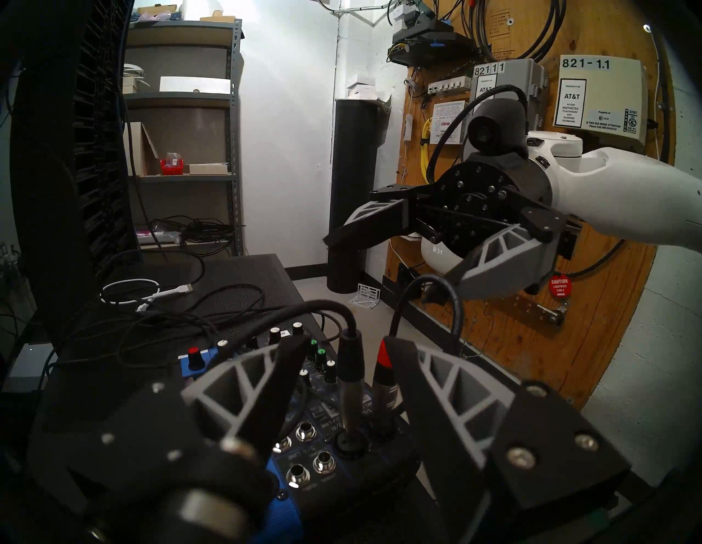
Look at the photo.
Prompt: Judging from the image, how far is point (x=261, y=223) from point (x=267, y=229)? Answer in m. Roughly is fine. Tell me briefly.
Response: Somewhere around 0.06 meters.

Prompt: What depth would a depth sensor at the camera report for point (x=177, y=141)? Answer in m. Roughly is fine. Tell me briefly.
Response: Looks like 1.34 meters.

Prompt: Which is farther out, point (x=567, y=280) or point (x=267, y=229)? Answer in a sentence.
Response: My answer is point (x=267, y=229).

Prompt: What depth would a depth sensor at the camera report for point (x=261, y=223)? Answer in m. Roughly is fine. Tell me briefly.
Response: Maybe 1.72 meters.

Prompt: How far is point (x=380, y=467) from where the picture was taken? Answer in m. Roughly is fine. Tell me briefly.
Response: About 0.15 meters.

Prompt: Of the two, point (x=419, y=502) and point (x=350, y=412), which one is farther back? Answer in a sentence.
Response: That would be point (x=419, y=502).

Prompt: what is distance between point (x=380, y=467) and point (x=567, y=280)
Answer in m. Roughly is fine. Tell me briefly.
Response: Best guess: 0.93 meters.

